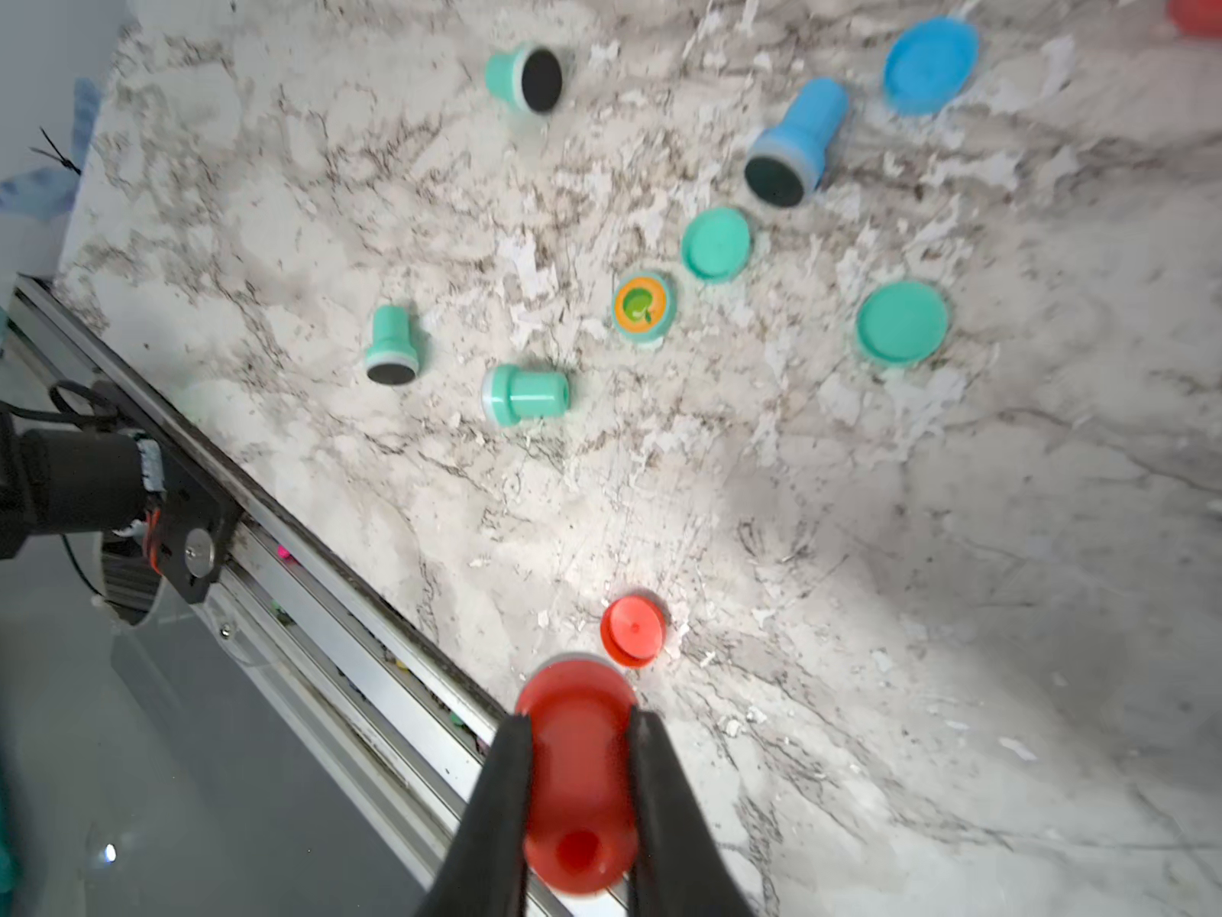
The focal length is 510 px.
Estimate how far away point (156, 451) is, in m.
0.35
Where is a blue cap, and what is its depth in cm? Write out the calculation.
Position in the image: (931, 59)
Opposite edges: (892, 48), (964, 84)
Size in pixels = sqrt((964 - 892)^2 + (84 - 48)^2) = 80 px
Physical size ≈ 2.6 cm
Distance = focal length * physical size / size in pixels = 510 * 2.6 / 80 = 16.6 cm
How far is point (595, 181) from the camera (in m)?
0.23
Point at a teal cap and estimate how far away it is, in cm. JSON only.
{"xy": [906, 313], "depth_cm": 17.2}
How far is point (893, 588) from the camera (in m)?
0.17
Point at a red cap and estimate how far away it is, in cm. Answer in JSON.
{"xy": [635, 622], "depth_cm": 20.8}
